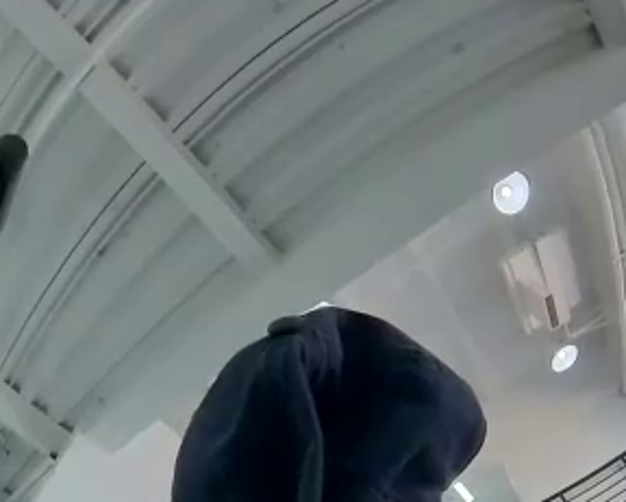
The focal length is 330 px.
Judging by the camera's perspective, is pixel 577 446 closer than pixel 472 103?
No

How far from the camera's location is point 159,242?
1500mm

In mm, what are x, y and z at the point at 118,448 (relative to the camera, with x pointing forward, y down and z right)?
(1553, 1125, -1212)

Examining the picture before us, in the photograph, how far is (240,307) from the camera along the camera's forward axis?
134.1cm

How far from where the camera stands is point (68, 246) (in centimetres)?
145.9

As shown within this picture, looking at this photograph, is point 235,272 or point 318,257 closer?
point 318,257

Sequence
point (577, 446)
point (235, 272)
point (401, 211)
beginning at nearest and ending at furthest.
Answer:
point (401, 211)
point (235, 272)
point (577, 446)

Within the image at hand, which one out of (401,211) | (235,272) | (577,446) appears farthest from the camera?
(577,446)

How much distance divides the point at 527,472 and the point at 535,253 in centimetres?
369.7

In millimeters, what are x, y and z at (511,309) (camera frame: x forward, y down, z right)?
(4535, 725, 3005)

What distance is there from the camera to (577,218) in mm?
3980

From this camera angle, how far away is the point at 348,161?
4.777 ft

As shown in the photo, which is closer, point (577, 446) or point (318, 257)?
point (318, 257)

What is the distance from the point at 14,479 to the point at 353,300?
14.601ft

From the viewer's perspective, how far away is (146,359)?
152.0 cm

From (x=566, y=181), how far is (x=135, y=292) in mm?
4872

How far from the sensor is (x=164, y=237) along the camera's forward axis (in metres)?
1.50

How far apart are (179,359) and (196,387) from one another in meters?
0.16

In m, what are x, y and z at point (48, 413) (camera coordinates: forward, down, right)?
(1.744, 1.020, -1.916)

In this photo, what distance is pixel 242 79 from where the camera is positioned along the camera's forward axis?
4.358ft

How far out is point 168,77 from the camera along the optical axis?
1.30 m

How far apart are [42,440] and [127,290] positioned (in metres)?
1.36

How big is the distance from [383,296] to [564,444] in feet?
13.81
